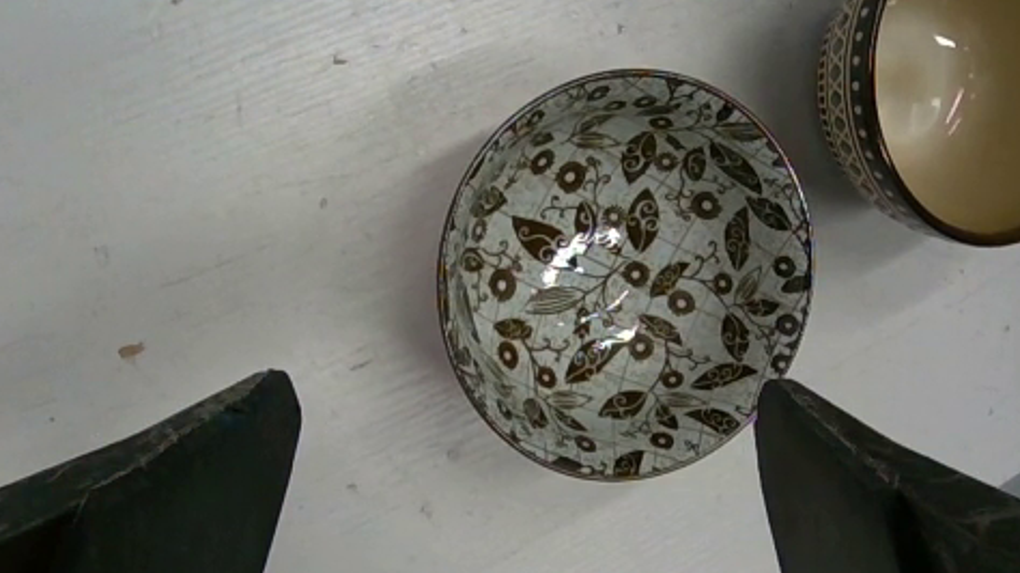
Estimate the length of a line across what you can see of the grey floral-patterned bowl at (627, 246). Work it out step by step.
Actual size ≈ 11.5 cm
Edges: (625, 72), (625, 479)
Size in the image = 479 - 72 = 407 px
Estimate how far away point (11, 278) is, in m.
0.23
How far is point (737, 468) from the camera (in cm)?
32.7
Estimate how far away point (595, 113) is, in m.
0.25
